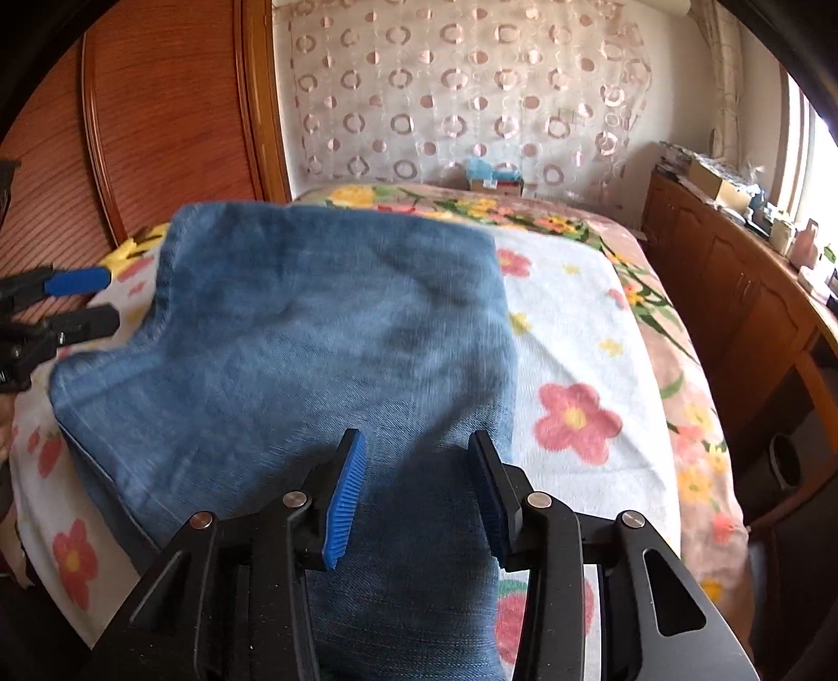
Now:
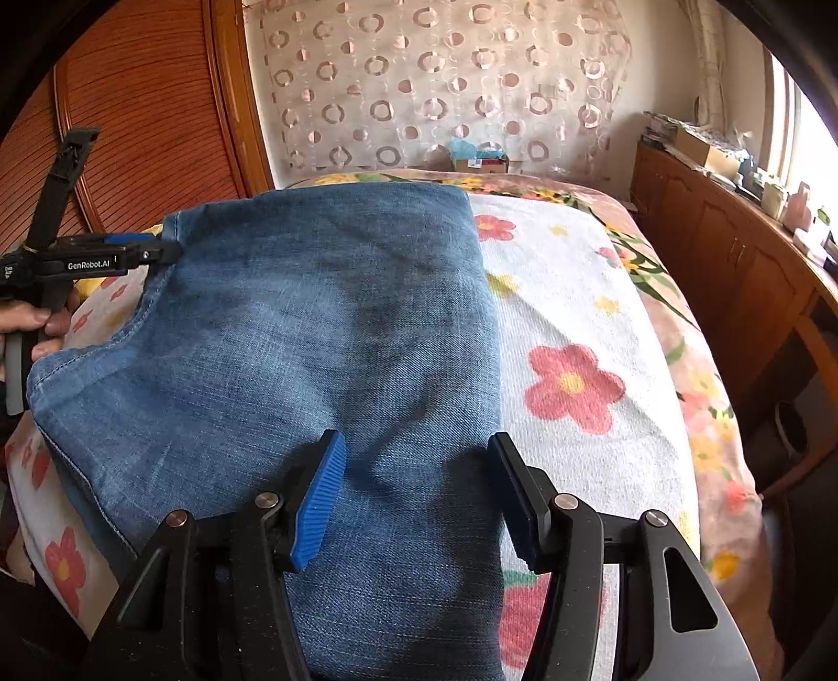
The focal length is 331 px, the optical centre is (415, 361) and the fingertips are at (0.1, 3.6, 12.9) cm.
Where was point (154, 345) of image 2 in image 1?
[182, 351]
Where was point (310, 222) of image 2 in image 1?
[349, 246]
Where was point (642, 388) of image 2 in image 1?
[637, 426]
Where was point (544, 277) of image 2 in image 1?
[556, 317]
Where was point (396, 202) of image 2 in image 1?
[433, 239]
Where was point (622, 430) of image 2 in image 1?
[616, 462]
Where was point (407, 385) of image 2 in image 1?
[436, 404]
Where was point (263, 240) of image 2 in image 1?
[297, 253]
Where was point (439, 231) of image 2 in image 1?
[471, 271]
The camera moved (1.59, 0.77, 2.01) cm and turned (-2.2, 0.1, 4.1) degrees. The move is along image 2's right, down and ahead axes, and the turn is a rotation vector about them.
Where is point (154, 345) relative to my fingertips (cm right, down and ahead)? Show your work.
Same point in image 1: (182, 351)
Lens distortion: too large to triangulate
Depth ≈ 15.9 cm
Right of the camera ≈ -16.3 cm
Down from the camera ≈ -1.0 cm
Offset = (right, down, depth) - fingertips = (-16.3, -1.0, 15.9) - (0.1, 3.6, 12.9) = (-16.4, -4.6, 3.0) cm
Would the fingertips close on that exact spot? no
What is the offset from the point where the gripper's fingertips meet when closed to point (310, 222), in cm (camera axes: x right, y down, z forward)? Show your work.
Same point in image 1: (349, 246)
Lens distortion: too large to triangulate
Depth ≈ 20.7 cm
Right of the camera ≈ -7.3 cm
Down from the camera ≈ -9.7 cm
Offset = (right, down, depth) - fingertips = (-7.3, -9.7, 20.7) - (0.1, 3.6, 12.9) = (-7.4, -13.3, 7.8) cm
Would the fingertips close on that exact spot? no
